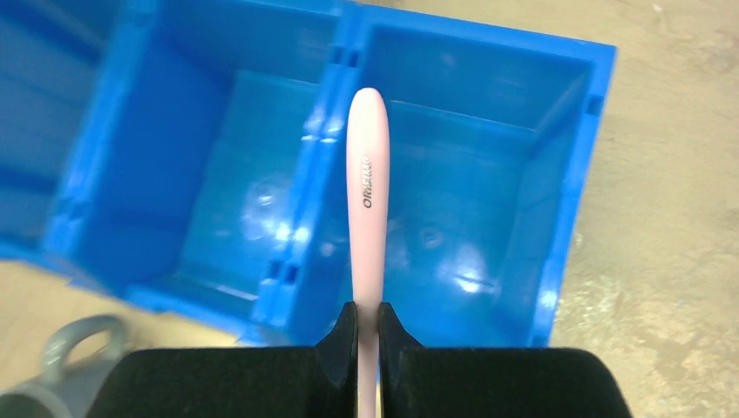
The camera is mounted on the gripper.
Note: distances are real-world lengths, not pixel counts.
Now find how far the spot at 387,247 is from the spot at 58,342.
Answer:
10.0 in
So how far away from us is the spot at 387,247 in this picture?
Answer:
12.7 in
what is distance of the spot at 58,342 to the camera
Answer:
10.7 in
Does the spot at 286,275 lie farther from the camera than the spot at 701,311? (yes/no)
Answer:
No
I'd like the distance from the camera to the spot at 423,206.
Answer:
12.7 in
